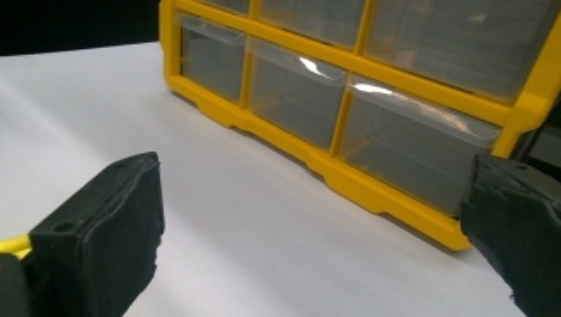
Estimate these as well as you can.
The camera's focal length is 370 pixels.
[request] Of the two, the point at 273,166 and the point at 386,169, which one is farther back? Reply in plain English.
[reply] Of the point at 273,166 and the point at 386,169, the camera is farther from the point at 273,166.
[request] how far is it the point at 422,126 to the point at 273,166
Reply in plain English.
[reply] From the point at 422,126 to the point at 273,166 it is 14.4 centimetres.
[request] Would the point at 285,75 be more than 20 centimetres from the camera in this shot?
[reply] Yes.
